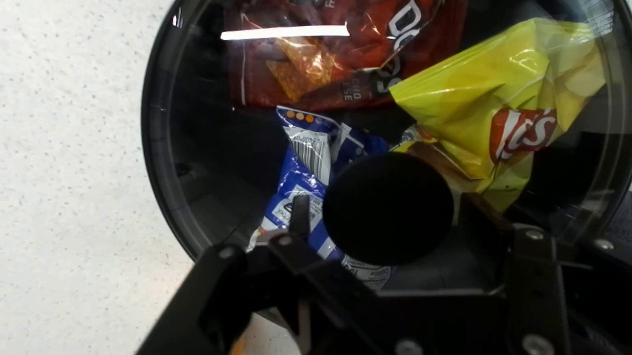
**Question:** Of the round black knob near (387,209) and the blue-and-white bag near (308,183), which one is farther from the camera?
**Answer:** The blue-and-white bag

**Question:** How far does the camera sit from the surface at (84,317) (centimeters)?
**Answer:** 35.7 cm

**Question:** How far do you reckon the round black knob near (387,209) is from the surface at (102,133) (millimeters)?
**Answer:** 248 mm

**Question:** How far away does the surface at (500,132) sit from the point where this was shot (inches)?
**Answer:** 7.3 in

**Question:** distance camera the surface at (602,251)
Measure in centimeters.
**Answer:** 10.6 cm

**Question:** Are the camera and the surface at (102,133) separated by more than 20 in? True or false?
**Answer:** False

